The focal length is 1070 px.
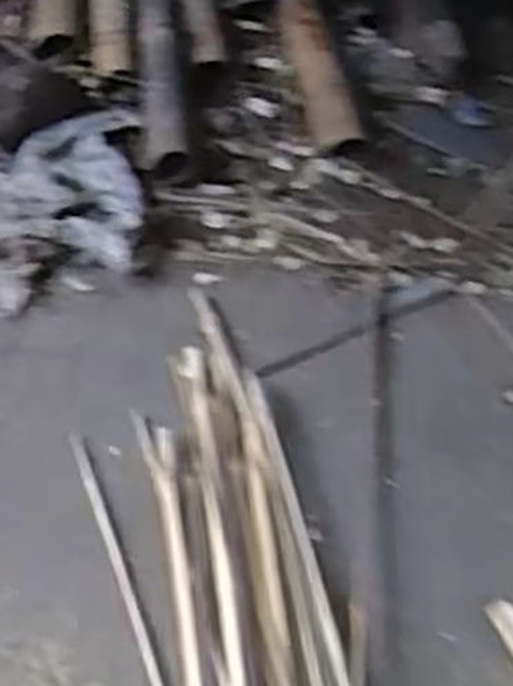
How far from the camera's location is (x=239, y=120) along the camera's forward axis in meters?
1.604

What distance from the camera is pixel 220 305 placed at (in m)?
1.380

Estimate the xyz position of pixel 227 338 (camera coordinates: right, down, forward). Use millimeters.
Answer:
(-37, -7, 1353)

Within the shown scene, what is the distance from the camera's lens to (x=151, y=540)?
117.6 centimetres

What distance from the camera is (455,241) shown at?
4.925 ft

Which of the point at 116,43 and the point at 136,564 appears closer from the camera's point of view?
the point at 136,564

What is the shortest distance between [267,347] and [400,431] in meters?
0.196

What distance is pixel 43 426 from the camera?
1275 millimetres

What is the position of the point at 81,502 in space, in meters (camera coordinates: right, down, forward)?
(-0.196, 0.176, 1.207)

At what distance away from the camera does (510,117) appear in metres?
1.651

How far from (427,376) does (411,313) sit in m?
0.098

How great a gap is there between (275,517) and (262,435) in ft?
0.353

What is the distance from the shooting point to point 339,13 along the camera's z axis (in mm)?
1776

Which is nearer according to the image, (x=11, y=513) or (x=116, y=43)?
(x=11, y=513)

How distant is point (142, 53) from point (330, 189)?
37.9 centimetres

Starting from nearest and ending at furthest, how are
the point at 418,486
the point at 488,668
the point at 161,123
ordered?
the point at 488,668
the point at 418,486
the point at 161,123

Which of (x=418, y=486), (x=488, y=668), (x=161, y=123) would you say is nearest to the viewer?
(x=488, y=668)

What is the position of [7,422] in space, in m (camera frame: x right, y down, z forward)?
(-0.297, 0.093, 1.276)

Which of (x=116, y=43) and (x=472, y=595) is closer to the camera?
(x=472, y=595)

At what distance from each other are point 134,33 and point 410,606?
3.227 ft

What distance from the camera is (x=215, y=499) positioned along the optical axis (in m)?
1.181

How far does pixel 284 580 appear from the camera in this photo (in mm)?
1135

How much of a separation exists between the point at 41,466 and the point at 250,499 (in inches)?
9.84
